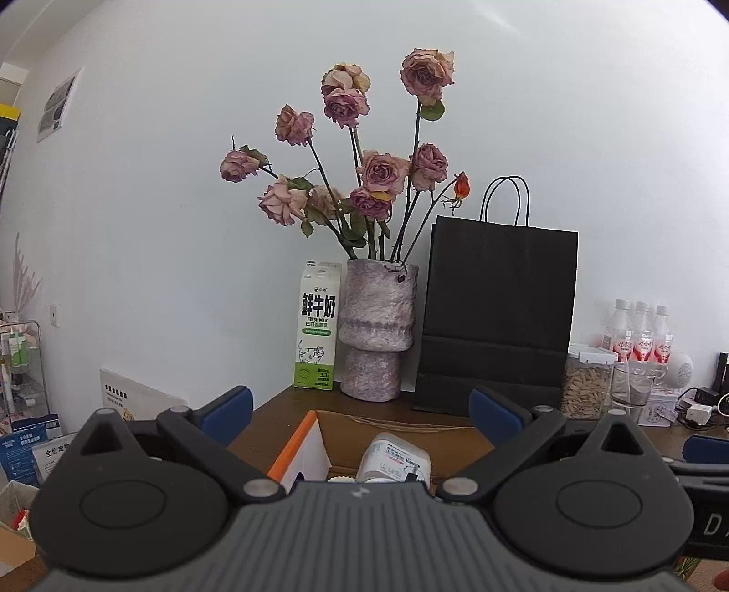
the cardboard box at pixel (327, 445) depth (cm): 34
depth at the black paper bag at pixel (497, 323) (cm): 53
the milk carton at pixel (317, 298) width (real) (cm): 7
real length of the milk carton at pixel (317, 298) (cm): 23
